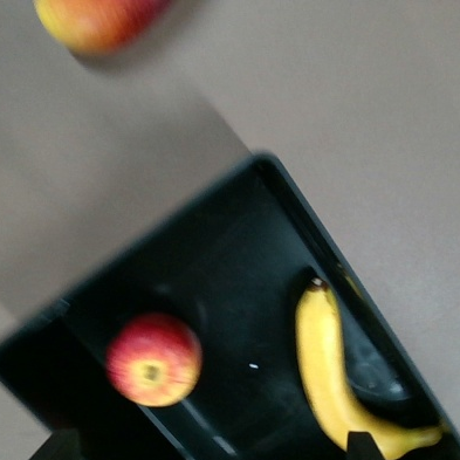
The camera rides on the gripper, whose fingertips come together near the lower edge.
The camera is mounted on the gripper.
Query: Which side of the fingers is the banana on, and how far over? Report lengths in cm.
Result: Close to 9.3 cm to the right.
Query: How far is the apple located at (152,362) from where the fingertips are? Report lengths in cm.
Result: Around 19.1 cm, I'd say.
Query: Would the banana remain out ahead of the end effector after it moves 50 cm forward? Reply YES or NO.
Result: NO
